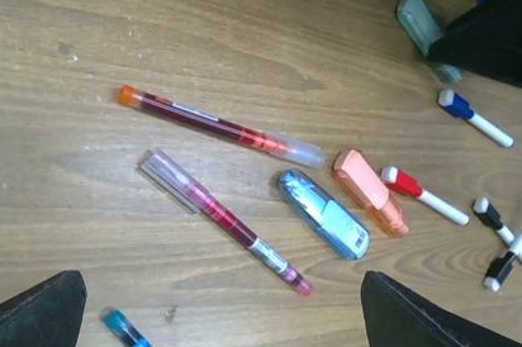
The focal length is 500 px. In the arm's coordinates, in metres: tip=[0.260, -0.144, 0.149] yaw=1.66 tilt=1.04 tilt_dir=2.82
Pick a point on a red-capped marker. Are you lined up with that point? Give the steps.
Red-capped marker: at (398, 181)
Spot straight below the gripper: (88, 267)
Error right in the image ~ 0.229 m
Error up in the image ~ 0.059 m
Image right, in the arm's axes = (cos(yaw), sin(yaw)) = (cos(1.66), sin(1.66)) = (-0.089, 0.996)
Image up, in the arm's axes = (-sin(yaw), cos(yaw)) = (-0.996, -0.089)
Move = error right * image right + error up * image up = 0.229 * (-0.089, 0.996) + 0.059 * (-0.996, -0.089) = (-0.079, 0.223) m
New position = tip + move = (0.260, -0.144) + (-0.079, 0.223) = (0.181, 0.079) m
Length of the move = sqrt((-0.079)**2 + 0.223**2) = 0.237 m
Lined up (within 0.02 m)? 0.237 >= 0.02, so no
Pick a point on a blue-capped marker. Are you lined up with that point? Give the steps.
Blue-capped marker: at (449, 101)
Spot straight below the gripper: (88, 267)
Error right in the image ~ 0.294 m
Error up in the image ~ 0.129 m
Image right, in the arm's axes = (cos(yaw), sin(yaw)) = (cos(1.66), sin(1.66)) = (-0.089, 0.996)
Image up, in the arm's axes = (-sin(yaw), cos(yaw)) = (-0.996, -0.089)
Move = error right * image right + error up * image up = 0.294 * (-0.089, 0.996) + 0.129 * (-0.996, -0.089) = (-0.155, 0.281) m
New position = tip + move = (0.260, -0.144) + (-0.155, 0.281) = (0.105, 0.137) m
Length of the move = sqrt((-0.155)**2 + 0.281**2) = 0.321 m
Lined up (within 0.02 m)? 0.321 >= 0.02, so no
